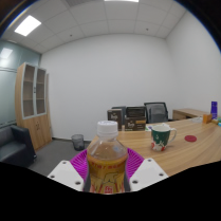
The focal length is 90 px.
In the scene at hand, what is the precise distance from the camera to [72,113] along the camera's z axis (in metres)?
1.890

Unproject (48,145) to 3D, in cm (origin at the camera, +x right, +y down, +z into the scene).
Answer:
(-145.9, 82.2, 168.2)

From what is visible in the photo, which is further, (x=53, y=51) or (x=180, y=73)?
(x=53, y=51)

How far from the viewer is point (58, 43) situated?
62.64 inches

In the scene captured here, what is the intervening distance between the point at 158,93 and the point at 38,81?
8.534 ft

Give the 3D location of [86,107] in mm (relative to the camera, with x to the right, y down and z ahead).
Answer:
(-499, -65, 1854)

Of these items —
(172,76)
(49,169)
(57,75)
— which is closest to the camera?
(49,169)

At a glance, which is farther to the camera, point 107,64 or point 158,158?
point 107,64

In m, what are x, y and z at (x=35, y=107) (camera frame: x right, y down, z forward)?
(-1.556, -0.066, 1.438)

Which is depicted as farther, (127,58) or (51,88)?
(51,88)

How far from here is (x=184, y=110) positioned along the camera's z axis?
3.996ft

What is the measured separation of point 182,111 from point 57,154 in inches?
90.41

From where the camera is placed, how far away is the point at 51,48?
1650 millimetres

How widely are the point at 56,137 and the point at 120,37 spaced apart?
2.904 meters

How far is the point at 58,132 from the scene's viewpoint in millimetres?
1974

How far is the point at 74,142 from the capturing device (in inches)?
64.23

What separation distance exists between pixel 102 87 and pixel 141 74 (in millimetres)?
841

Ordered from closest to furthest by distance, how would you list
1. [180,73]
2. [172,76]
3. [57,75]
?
1. [180,73]
2. [172,76]
3. [57,75]

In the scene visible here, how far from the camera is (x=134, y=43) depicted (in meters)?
1.625

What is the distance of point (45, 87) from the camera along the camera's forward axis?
178.5cm

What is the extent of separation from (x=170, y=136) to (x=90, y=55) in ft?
6.615

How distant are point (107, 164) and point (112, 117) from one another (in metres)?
0.536

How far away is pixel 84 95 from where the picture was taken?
72.00 inches
